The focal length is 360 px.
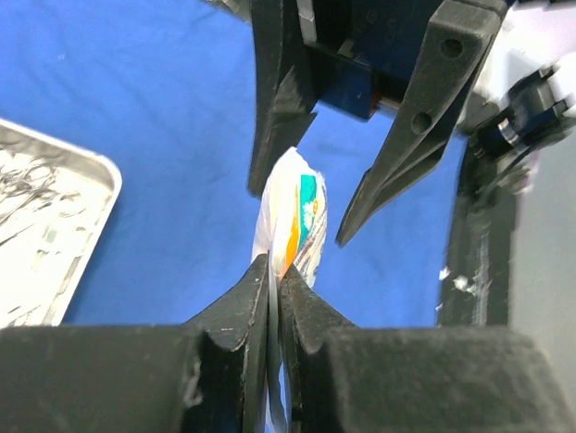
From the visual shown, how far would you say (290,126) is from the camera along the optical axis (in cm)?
21.6

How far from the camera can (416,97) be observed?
157 mm

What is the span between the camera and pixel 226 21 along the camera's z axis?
1.512 ft

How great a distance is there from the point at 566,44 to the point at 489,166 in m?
0.368

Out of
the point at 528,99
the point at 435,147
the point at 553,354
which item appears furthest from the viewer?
the point at 553,354

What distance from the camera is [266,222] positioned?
143mm

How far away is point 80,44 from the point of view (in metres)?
0.386

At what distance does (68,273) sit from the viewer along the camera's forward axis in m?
0.319

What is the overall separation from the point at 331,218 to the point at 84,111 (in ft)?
0.956

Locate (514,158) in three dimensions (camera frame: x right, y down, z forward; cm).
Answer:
(32.5, -8.4, 52.5)

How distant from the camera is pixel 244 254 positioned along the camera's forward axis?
383mm

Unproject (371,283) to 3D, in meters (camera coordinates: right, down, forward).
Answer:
(0.098, 0.078, 0.428)

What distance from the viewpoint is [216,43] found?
17.58 inches

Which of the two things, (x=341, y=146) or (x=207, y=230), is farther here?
(x=341, y=146)

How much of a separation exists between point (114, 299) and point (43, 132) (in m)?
0.180

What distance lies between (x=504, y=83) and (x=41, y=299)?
757 millimetres

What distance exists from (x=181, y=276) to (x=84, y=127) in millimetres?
182

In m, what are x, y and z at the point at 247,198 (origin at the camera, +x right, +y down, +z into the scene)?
(-0.045, -0.019, 0.402)

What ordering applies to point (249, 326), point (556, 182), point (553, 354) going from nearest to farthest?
1. point (249, 326)
2. point (553, 354)
3. point (556, 182)

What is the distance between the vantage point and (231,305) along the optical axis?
9.2 centimetres

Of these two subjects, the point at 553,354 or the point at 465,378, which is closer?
the point at 465,378

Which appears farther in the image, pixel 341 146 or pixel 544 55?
pixel 544 55

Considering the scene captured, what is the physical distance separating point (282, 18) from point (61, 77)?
31.3cm
